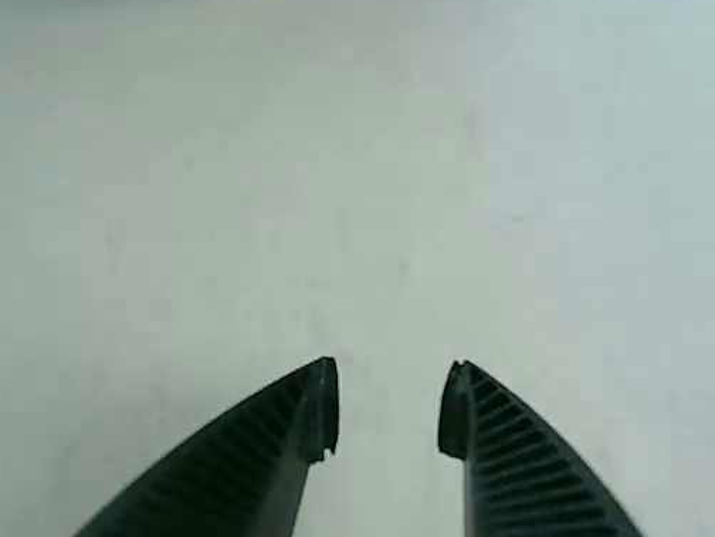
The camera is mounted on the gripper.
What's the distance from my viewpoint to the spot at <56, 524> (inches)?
Maybe 8.1 in.
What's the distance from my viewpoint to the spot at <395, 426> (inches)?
Maybe 8.6 in.
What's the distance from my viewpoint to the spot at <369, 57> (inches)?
Maybe 12.8 in.
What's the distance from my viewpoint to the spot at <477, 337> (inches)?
Maybe 9.3 in.
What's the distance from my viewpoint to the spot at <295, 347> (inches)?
Maybe 9.3 in.
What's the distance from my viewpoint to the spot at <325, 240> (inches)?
Maybe 10.4 in.
